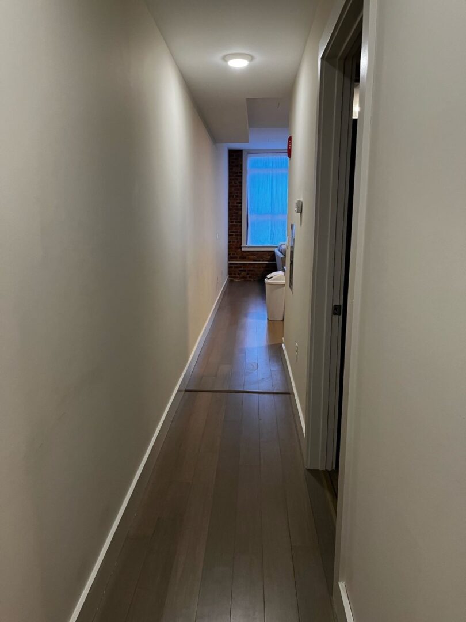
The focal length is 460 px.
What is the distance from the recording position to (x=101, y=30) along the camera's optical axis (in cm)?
173

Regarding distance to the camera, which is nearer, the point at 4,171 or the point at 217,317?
the point at 4,171

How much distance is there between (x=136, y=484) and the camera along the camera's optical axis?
7.43ft

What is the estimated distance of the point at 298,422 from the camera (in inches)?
119

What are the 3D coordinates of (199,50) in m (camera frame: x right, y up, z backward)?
(-0.22, 1.72, -3.06)

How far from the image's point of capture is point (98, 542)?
1.73m

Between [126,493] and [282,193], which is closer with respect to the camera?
[126,493]

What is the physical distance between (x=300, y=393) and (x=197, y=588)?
1.56 meters

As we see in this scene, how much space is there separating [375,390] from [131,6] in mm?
2034

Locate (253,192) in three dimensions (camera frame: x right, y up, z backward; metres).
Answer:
(0.45, 2.54, -9.88)

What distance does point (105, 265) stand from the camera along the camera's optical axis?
1.80m

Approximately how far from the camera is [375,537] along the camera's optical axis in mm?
1233

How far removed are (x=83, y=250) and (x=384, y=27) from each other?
110cm

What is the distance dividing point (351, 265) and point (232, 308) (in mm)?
5499

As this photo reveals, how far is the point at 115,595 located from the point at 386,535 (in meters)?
1.13

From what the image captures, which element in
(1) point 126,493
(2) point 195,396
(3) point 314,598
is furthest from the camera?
(2) point 195,396

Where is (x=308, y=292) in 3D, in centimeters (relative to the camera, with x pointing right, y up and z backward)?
(44, 11, -268)

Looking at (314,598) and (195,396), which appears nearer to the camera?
(314,598)

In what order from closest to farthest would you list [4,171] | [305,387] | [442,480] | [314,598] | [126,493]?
[442,480] < [4,171] < [314,598] < [126,493] < [305,387]

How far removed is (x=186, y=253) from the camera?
4.02m

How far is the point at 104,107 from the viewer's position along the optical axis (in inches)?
69.8

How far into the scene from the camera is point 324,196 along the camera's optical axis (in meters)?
2.32

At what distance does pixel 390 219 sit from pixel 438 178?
28 cm
